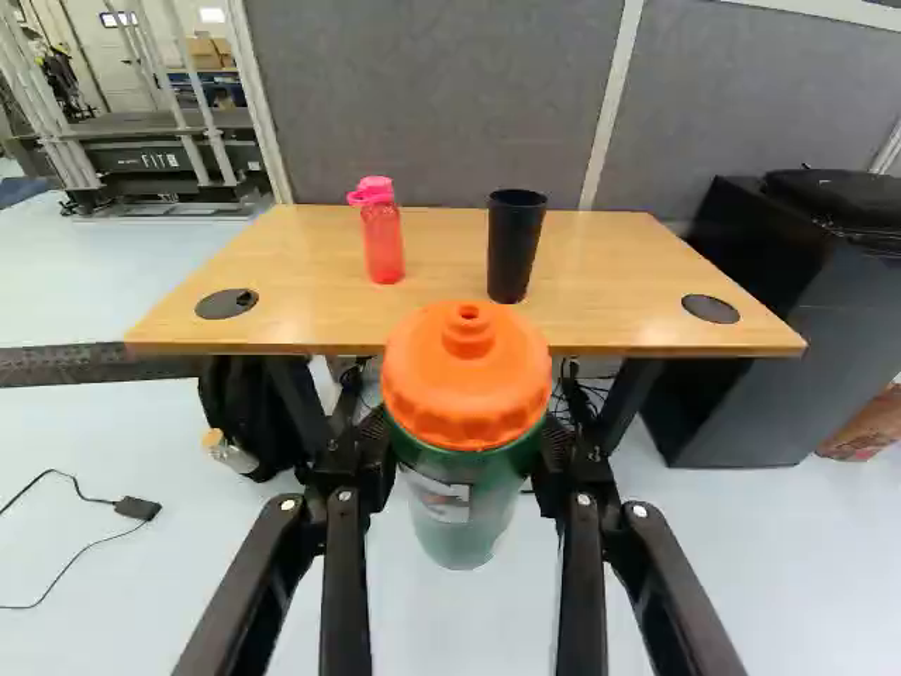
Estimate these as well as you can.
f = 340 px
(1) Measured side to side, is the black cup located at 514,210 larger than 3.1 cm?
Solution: yes
